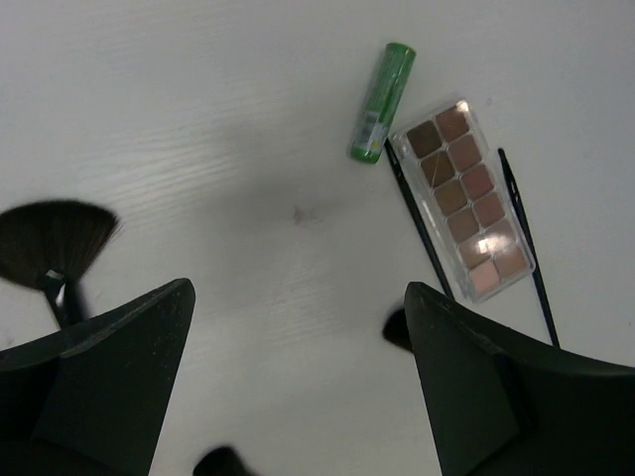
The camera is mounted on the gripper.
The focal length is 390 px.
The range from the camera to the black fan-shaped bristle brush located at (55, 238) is 0.220 metres.
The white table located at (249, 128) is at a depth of 0.228 metres.
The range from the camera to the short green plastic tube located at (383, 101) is 0.224 metres.
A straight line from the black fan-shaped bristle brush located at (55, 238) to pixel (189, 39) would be 0.136 metres long.
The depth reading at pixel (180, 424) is 0.258 metres.
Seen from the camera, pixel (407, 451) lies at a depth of 0.291 metres.
